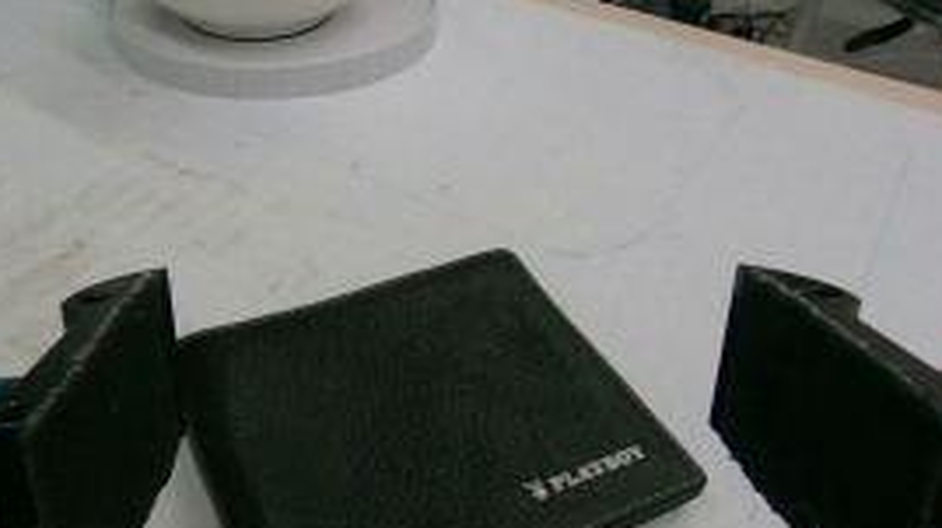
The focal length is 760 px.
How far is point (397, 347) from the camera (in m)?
0.210
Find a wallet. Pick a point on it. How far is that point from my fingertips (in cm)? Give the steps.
Where the fingertips would meet: at (448, 400), depth ≈ 11.2 cm
Wallet: at (432, 449), depth ≈ 18.6 cm
Forward = object depth - fingertip depth = 18.6 - 11.2 = 7.4 cm
Right of the fingertips ≈ 0.2 cm
Down from the fingertips ≈ 1.6 cm
Straight-line distance = √(forward² + right² + down²) = √(7.4² + 0.2² + 1.6²) = 7.6 cm
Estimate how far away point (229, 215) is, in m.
0.279
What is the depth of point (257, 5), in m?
0.324
